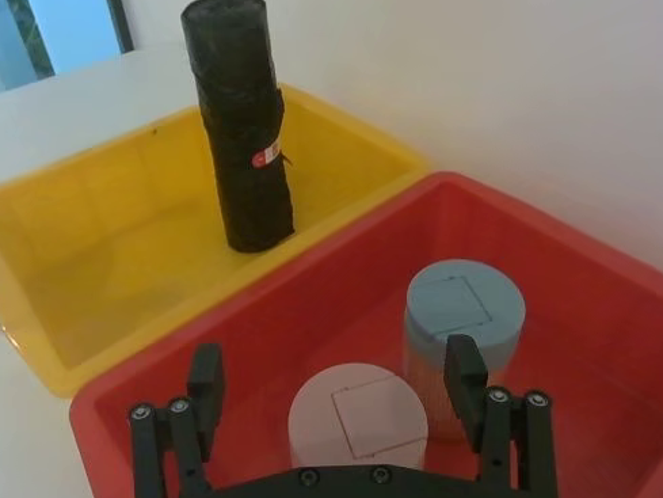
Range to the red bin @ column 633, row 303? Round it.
The depth is 26 cm.
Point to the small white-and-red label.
column 273, row 152
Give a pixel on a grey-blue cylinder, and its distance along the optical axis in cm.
column 464, row 316, 23 cm
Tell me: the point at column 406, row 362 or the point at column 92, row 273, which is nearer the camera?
The point at column 406, row 362, it seems.
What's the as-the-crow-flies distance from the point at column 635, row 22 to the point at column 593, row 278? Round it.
I get 13 cm.
